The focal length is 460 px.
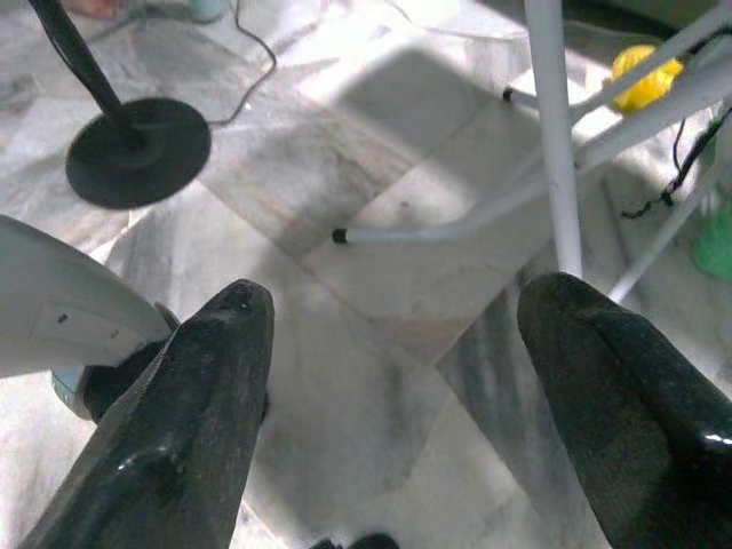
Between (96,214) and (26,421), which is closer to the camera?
(26,421)

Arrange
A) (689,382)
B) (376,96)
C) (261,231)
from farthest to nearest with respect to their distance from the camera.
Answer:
(376,96), (261,231), (689,382)

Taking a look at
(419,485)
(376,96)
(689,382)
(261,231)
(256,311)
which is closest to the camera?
(689,382)

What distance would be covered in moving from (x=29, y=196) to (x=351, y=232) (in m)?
0.690

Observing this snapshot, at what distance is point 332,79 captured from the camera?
1043 mm

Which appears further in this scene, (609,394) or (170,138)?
(170,138)

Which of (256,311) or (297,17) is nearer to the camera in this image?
(256,311)

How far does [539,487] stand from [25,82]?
142.5 centimetres

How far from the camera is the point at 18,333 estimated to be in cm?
26.3

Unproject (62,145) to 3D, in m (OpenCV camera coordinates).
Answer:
(-0.670, -0.271, 1.018)

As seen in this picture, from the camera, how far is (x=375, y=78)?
103.6 cm

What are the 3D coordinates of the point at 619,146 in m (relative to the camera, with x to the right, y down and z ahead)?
(0.235, -0.112, 0.423)

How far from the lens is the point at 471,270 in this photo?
31.42 inches

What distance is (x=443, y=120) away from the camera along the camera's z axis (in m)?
0.961

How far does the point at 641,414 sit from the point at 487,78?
107.3 cm

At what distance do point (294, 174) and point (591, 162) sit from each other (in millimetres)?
601

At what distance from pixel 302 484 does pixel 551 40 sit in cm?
60.9

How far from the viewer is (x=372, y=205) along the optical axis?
873mm

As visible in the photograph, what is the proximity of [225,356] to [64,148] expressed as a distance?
1.176 meters

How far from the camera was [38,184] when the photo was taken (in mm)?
967

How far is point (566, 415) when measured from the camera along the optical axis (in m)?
0.084

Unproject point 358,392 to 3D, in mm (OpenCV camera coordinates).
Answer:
(-10, 191, 708)

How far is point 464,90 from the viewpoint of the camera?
0.999 m
